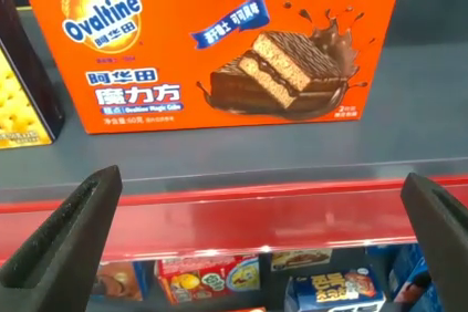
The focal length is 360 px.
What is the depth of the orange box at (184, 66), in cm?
19.9
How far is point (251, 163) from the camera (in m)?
0.214
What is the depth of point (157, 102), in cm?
21.6
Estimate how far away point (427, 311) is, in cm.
47.6
